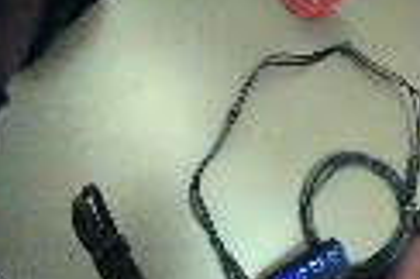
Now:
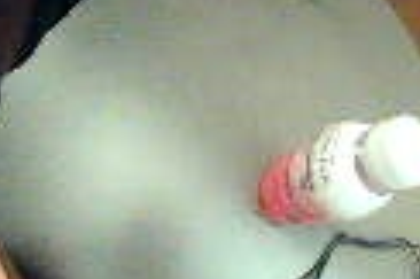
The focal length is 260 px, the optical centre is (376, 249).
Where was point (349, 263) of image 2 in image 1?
[344, 75]
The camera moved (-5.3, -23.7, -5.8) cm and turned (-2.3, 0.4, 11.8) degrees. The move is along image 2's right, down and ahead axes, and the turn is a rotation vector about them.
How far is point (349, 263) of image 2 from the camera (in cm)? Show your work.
Same point in image 1: (344, 75)
Lens distortion: too large to triangulate
Estimated depth ~ 33.9 cm
